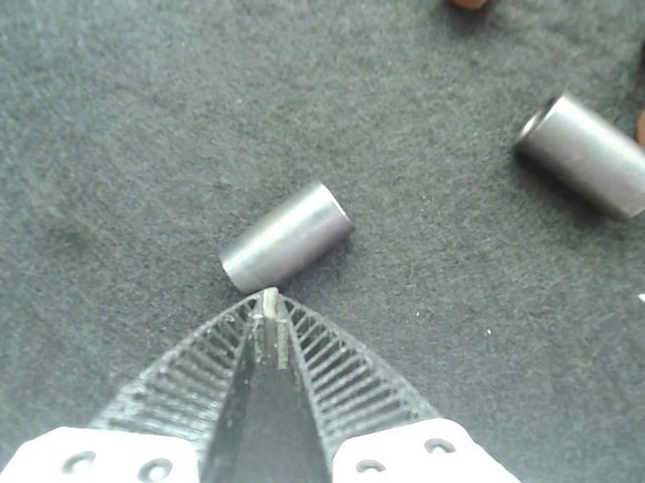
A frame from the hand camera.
the sleeve range from camera (cm): 14.0
estimated width of the sleeve (cm): 2.0
the sleeve long side (cm): 4.1
